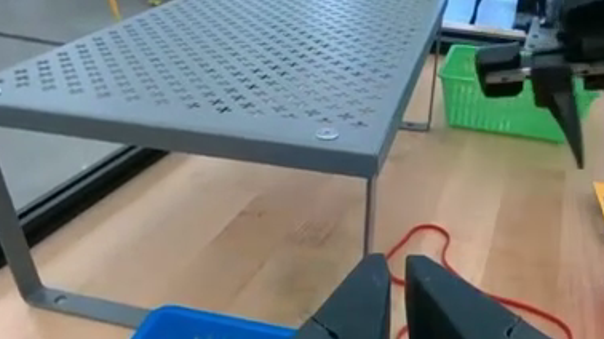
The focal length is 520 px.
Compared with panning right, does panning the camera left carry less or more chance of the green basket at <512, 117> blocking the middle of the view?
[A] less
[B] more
[A]
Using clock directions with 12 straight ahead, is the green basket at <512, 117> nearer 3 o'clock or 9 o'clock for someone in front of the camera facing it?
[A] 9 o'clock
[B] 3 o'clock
[A]
